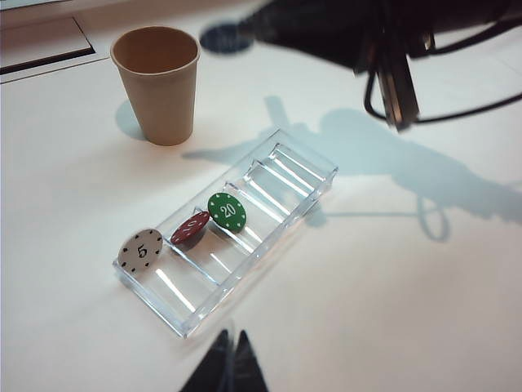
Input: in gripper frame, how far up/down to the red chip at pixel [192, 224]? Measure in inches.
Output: 3.5 inches down
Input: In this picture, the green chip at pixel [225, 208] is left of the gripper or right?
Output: left
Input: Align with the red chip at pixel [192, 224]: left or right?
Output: left
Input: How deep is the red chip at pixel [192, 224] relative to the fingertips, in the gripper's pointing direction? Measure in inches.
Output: 7.6 inches
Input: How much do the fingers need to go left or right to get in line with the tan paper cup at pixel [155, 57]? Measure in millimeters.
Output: 103 millimeters left
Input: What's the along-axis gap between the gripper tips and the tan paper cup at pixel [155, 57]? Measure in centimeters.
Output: 31.6 centimeters
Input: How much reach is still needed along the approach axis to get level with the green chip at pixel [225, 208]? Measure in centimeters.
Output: 21.5 centimeters
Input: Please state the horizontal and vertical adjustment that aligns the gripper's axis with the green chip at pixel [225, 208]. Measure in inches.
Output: 1.2 inches left, then 3.4 inches down
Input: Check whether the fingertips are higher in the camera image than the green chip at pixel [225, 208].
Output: no
